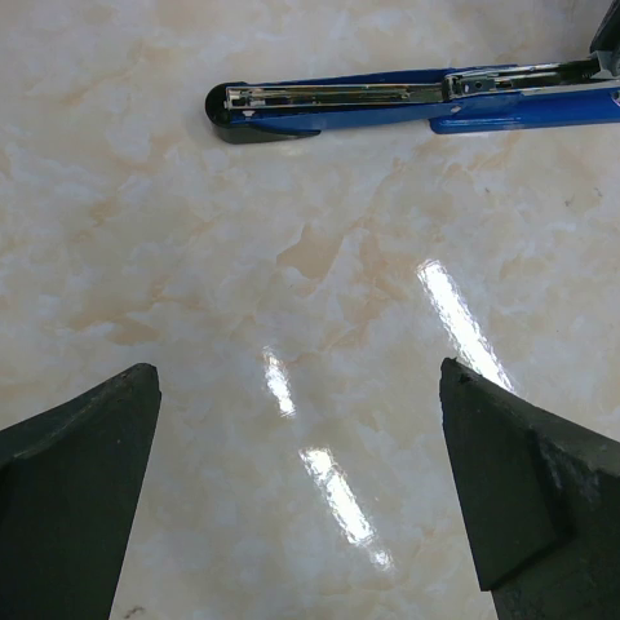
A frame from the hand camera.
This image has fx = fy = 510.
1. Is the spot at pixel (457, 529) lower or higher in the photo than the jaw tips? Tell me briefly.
The spot at pixel (457, 529) is lower in the photo.
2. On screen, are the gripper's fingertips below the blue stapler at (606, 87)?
Yes.
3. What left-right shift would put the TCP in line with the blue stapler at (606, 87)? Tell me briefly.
Maybe 0.189 metres to the right.
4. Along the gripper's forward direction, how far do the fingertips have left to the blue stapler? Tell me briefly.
0.222 metres.
